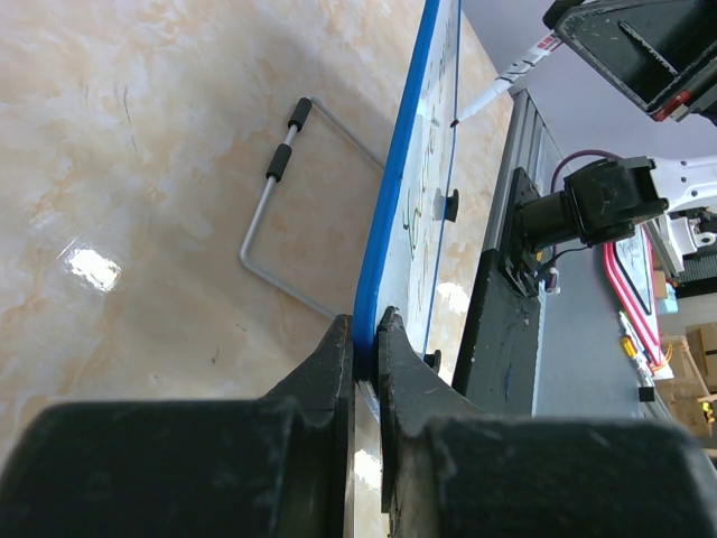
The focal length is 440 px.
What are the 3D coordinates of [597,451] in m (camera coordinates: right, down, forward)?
(0.019, 0.015, 0.035)

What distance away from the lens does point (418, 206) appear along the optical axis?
19.3 cm

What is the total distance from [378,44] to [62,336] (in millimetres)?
374

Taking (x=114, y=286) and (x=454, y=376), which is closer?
(x=114, y=286)

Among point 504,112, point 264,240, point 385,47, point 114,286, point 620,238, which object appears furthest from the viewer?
point 504,112

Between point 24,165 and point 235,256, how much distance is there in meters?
0.104

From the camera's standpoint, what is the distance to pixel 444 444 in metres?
0.036

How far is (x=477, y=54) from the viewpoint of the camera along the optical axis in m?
0.624

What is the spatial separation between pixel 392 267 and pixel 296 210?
16.9cm

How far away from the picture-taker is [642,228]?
3.513 feet

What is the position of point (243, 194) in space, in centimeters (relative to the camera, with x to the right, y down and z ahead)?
(-7.3, -4.6, 26.4)

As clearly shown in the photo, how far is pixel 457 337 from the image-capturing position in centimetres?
40.7

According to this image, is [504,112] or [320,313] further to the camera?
[504,112]

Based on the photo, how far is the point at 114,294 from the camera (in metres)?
0.197

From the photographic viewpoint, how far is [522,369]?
476 millimetres

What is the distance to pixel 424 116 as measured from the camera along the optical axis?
17.3 centimetres

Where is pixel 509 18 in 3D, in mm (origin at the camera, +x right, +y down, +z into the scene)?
(221, -383, 660)

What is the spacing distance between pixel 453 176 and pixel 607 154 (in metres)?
0.482

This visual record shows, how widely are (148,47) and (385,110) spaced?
21.9cm

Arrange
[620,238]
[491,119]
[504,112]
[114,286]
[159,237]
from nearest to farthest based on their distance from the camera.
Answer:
1. [114,286]
2. [159,237]
3. [620,238]
4. [491,119]
5. [504,112]

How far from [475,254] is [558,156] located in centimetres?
44.4

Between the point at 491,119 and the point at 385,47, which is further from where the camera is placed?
the point at 491,119

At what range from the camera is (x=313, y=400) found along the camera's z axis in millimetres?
78
